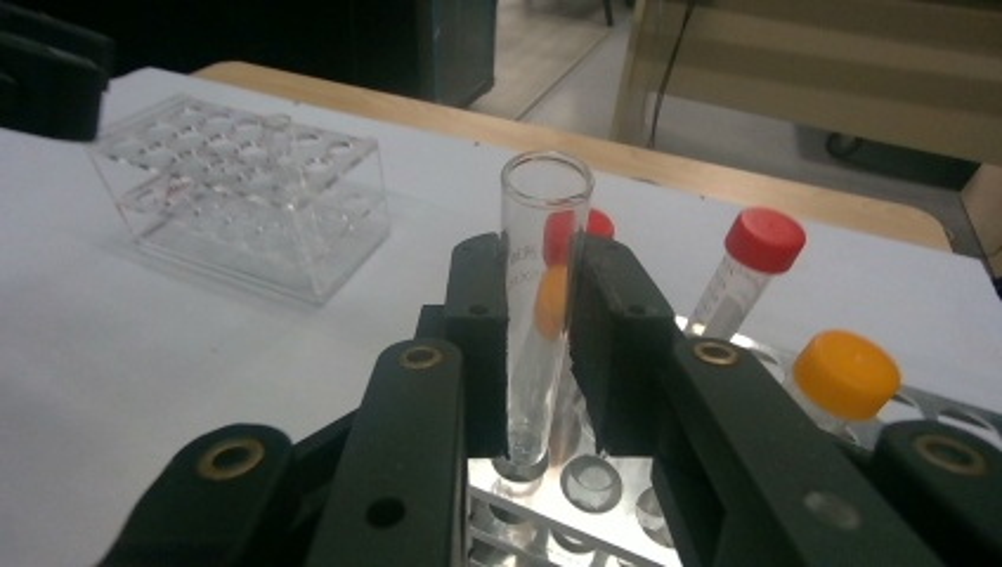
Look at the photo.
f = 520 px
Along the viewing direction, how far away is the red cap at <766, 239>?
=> Around 15.2 centimeters.
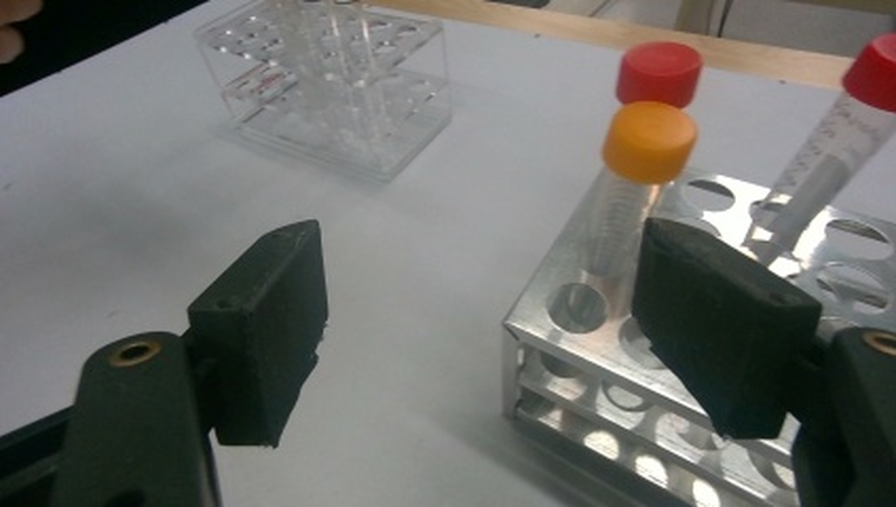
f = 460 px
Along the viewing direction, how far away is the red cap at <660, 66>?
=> Around 12.0 centimeters.
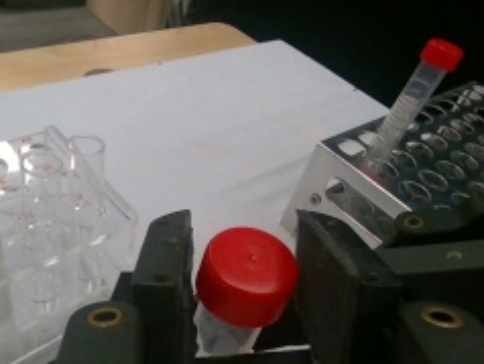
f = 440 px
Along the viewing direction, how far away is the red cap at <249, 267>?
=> Around 9.6 centimeters.
